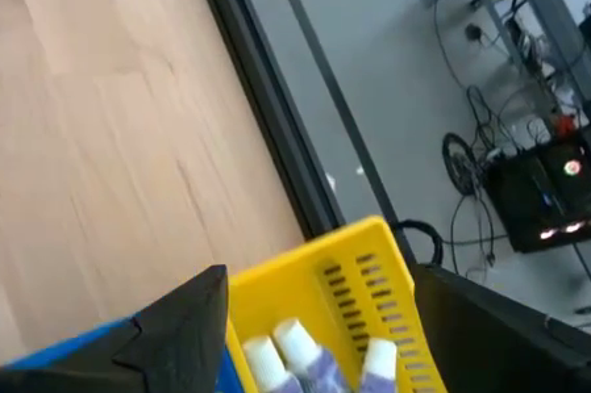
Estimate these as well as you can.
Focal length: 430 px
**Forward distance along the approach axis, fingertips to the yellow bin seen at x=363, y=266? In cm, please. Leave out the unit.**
11.4

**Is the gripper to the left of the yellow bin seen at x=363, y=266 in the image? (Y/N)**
Y

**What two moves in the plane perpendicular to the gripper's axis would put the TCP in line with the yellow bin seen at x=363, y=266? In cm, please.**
3.6 to the right; 5.7 down

